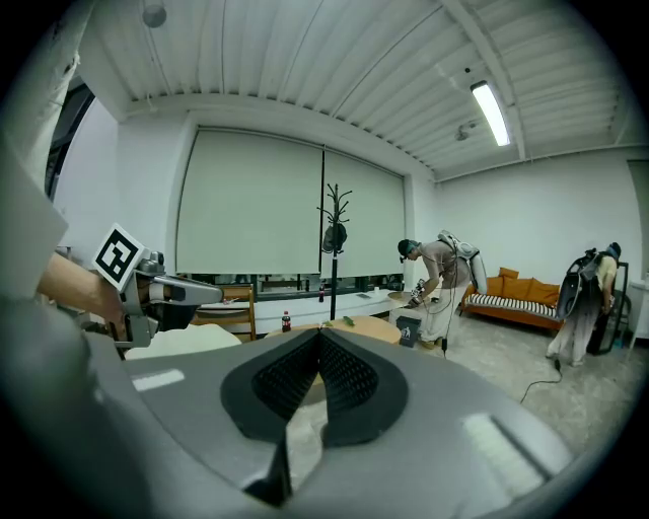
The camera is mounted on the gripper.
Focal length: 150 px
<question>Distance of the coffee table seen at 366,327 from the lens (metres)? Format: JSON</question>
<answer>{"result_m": 1.12}</answer>
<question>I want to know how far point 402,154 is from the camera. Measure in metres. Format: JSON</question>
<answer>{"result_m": 2.36}</answer>
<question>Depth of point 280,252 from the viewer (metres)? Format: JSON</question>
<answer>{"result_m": 1.84}</answer>
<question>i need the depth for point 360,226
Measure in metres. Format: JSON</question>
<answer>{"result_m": 2.28}</answer>
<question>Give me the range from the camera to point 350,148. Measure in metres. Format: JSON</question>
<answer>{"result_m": 2.06}</answer>
